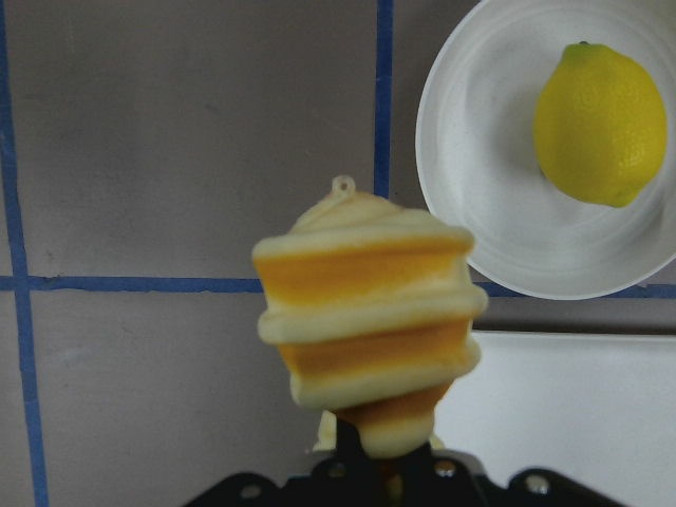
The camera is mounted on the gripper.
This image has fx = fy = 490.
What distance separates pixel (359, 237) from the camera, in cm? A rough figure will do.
I'd say 12 cm.
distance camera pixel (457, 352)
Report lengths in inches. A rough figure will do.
5 in.
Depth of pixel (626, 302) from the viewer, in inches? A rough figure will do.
I'd estimate 13 in.
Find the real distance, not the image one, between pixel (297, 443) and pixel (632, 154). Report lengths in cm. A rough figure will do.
28 cm
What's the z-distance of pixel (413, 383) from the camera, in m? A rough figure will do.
Estimated at 0.12 m.
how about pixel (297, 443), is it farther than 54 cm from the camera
nope
